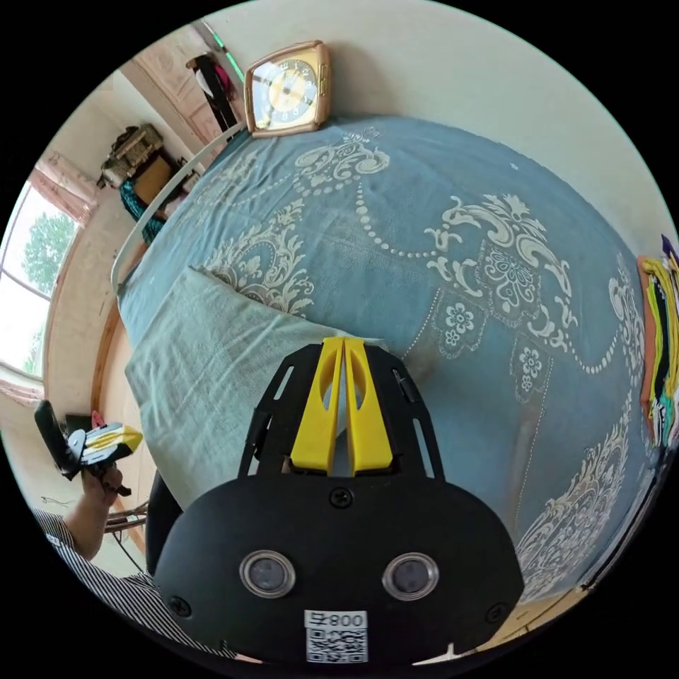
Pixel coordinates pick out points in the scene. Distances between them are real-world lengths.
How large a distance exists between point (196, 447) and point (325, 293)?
316 mm

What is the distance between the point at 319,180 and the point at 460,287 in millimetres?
360

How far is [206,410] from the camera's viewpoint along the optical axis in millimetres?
258

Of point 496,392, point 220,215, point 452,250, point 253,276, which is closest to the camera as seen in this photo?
point 496,392

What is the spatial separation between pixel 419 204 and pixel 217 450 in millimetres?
506

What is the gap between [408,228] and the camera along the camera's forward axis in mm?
267

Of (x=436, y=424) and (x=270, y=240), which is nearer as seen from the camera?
(x=436, y=424)

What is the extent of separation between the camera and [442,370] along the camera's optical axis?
0.218m

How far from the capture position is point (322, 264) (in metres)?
0.286

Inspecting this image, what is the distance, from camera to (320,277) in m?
0.281

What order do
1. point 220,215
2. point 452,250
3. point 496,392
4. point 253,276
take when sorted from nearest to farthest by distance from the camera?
point 496,392 → point 452,250 → point 253,276 → point 220,215

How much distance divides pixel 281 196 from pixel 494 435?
1.836 ft

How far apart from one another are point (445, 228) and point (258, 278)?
31.4cm

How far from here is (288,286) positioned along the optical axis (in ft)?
0.952

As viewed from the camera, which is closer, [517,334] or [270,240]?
[517,334]

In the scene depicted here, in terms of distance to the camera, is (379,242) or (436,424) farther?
(379,242)

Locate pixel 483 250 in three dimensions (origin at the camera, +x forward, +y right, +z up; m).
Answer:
(0.235, 0.211, 0.144)

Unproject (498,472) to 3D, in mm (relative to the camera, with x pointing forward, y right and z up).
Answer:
(170, 194, -155)

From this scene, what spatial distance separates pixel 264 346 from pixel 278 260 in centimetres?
15.3

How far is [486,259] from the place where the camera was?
23.1 cm

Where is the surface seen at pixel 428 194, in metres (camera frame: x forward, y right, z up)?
(0.272, 0.152, 0.266)

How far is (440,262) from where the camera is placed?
246 mm

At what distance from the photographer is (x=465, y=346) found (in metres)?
0.217
